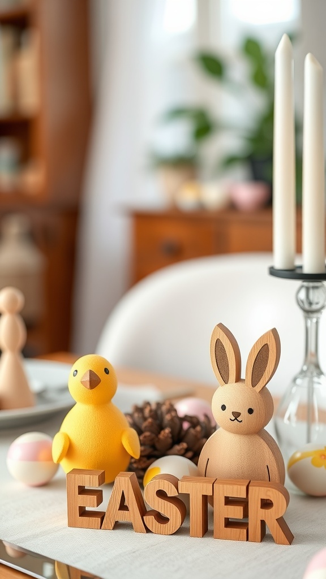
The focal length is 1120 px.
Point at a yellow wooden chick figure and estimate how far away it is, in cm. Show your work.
Location: (95, 422)
Edges: (89, 355), (107, 482)
Size in the image = sqrt((107 - 89)^2 + (482 - 355)^2) = 128 px
Actual size ≈ 11.1 cm
Distance from the camera = focal length * actual size / size in the image = 1120 * 11.1 / 128 = 97.1 cm
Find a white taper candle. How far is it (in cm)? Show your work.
Location: (283, 161)
Edges: (283, 268), (284, 34)
Size in the image = sqrt((284 - 283)^2 + (268 - 34)^2) = 234 px
Actual size ≈ 21.2 cm
Distance from the camera = focal length * actual size / size in the image = 1120 * 21.2 / 234 = 101.5 cm
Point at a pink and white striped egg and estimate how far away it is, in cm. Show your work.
Location: (31, 459)
Edges: (28, 432), (35, 485)
Size in the image = sqrt((35 - 28)^2 + (485 - 432)^2) = 53 px
Actual size ≈ 4.9 cm
Distance from the camera = focal length * actual size / size in the image = 1120 * 4.9 / 53 = 103.5 cm
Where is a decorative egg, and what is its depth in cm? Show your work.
Location: (170, 467)
Edges: (145, 472), (194, 464)
Size in the image = sqrt((194 - 145)^2 + (472 - 464)^2) = 50 px
Actual size ≈ 4.4 cm
Distance from the camera = focal length * actual size / size in the image = 1120 * 4.4 / 50 = 98.6 cm
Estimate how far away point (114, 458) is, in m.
0.971
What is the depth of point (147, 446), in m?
1.005
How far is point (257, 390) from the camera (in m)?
0.910
